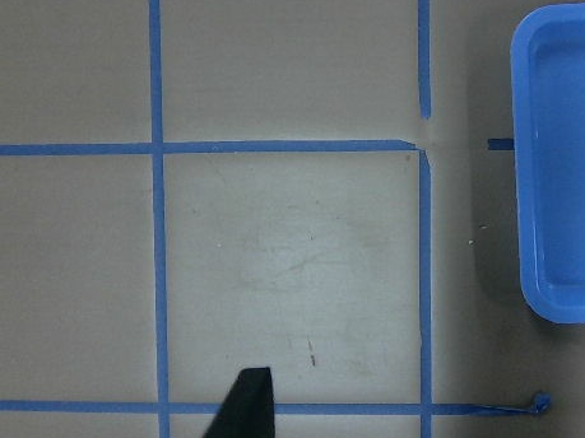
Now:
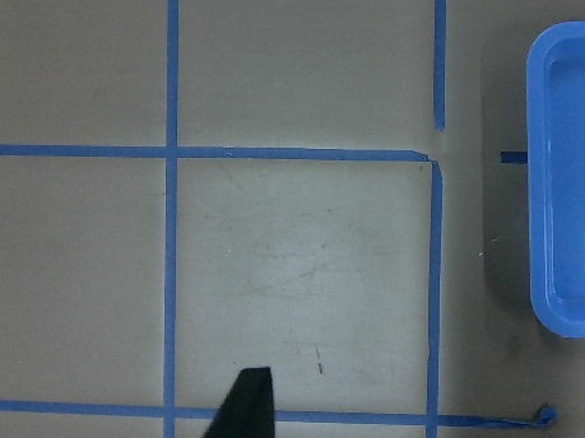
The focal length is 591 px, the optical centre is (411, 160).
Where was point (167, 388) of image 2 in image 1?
[161, 385]
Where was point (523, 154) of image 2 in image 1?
[510, 141]
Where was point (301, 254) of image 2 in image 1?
[290, 246]
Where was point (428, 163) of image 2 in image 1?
[416, 152]
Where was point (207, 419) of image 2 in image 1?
[201, 415]
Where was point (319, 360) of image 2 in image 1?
[311, 353]
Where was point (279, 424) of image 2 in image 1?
[276, 420]
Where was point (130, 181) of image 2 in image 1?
[117, 178]
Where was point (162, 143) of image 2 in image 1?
[147, 139]
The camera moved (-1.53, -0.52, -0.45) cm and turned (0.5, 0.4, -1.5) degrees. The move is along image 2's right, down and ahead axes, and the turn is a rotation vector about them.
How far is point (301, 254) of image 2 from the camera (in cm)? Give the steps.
Same point in image 1: (290, 246)
Lens distortion: small
With the camera's turn undone = (290, 246) rotated by (-0.5, -0.4, 1.5) degrees = (283, 248)
Shift in x = 283 - 301 = -18 px
Pixels from centre = 283 - 411 = -128 px
Depth = (focal length * move right - pixels from centre * move ahead) / shift = (591 * (-1.53) - (-128) * (-0.45)) / (-18) = (-904.23 - 57.6) / (-18) = -961.83 / (-18) = 53.4 cm
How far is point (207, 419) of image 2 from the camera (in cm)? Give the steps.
Same point in image 1: (201, 415)
Lens distortion: small
With the camera's turn undone = (201, 415) rotated by (-0.5, -0.4, 1.5) degrees = (189, 416)
Shift in x = 189 - 207 = -18 px
Pixels from centre = 189 - 411 = -222 px
Depth = (focal length * move right - pixels from centre * move ahead) / shift = (591 * (-1.53) - (-222) * (-0.45)) / (-18) = (-904.23 - 99.9) / (-18) = -1004.13 / (-18) = 55.8 cm
